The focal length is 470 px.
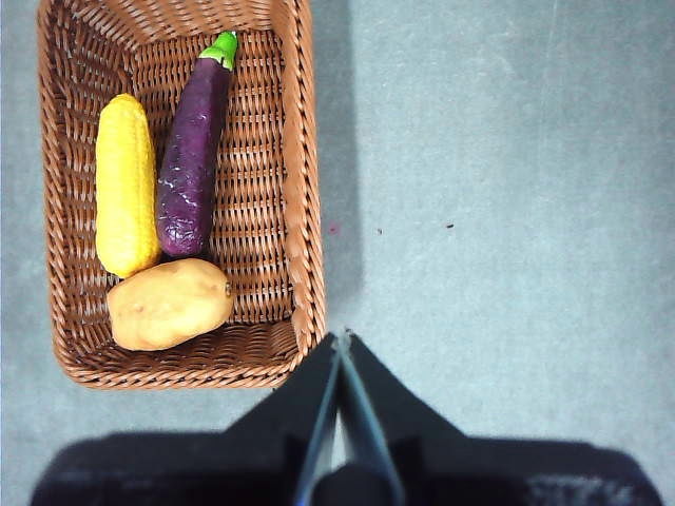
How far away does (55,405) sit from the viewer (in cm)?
40.6

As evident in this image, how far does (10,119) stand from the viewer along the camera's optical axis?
1.329 ft

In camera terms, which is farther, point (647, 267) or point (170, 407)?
point (170, 407)

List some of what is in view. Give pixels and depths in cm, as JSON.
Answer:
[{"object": "corn cob", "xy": [123, 196], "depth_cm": 32.6}, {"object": "basket", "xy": [300, 212], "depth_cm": 30.0}, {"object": "potato", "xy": [170, 305], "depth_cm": 31.6}, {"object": "eggplant", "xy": [194, 155], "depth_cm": 32.8}]

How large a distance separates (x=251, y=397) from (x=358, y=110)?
244mm

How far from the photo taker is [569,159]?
13.91 inches

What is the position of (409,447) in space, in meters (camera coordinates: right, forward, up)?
(0.009, 0.064, -0.026)

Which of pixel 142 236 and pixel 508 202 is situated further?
pixel 508 202

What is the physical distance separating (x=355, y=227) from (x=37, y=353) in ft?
0.959

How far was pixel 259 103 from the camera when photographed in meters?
0.367

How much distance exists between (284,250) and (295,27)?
0.156m

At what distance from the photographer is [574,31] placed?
13.88 inches

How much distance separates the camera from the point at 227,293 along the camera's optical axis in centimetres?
33.2

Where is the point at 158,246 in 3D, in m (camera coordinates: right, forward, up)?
(-0.131, 0.335, 0.004)

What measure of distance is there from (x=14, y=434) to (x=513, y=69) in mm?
510

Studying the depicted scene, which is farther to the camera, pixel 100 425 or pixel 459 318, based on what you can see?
pixel 100 425

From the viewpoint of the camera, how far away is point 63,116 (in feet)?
1.073

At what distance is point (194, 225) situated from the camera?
328 millimetres
